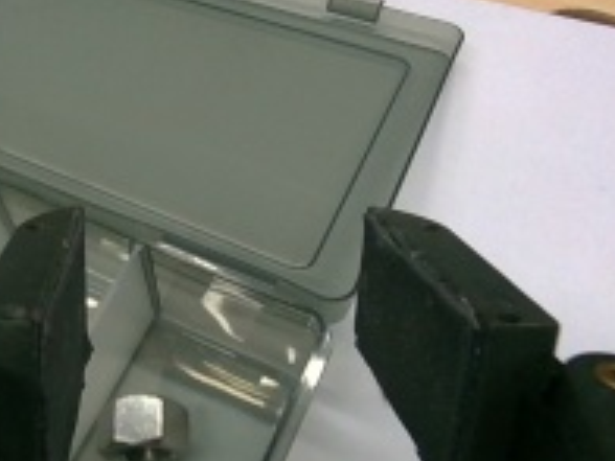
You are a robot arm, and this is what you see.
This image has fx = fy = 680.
How far back from the lens is pixel [610, 443]?
Options: 0.12 metres | 0.07 metres
0.07 metres
please estimate depth for pixel [312, 148]
Options: 0.46 metres | 0.95 metres | 0.23 metres
0.23 metres
How far away from the viewer does pixel [111, 224] sit?
Options: 0.41 metres | 0.26 metres | 0.17 metres
0.17 metres
